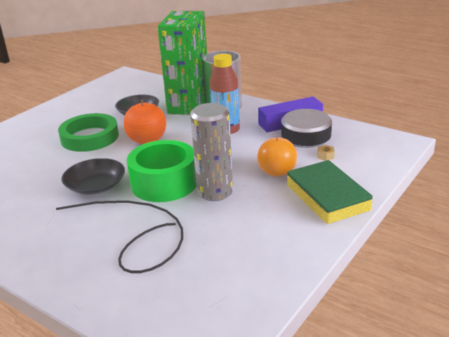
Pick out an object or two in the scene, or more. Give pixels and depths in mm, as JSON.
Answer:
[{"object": "box", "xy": [183, 60], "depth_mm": 1018}]

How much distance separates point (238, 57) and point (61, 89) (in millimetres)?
2211

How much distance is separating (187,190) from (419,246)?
1180 millimetres

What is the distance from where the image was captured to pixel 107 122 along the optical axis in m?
1.02

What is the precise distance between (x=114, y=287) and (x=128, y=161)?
0.722ft

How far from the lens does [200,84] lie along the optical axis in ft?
3.48

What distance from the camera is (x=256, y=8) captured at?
415.3 cm

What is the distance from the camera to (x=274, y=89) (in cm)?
290.7

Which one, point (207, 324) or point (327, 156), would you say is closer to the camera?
point (207, 324)

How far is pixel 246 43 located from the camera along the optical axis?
355.4 centimetres

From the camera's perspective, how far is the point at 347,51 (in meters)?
3.33

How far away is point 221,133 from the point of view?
0.77 metres

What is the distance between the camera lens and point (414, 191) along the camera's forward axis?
2.05m

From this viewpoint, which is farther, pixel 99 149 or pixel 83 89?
pixel 83 89

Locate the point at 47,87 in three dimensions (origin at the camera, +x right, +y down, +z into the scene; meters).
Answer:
(-0.961, -0.440, 3.087)

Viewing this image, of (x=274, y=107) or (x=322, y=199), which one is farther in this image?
(x=274, y=107)

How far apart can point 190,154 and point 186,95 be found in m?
0.24

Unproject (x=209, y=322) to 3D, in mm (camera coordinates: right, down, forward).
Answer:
(-16, 167, 619)
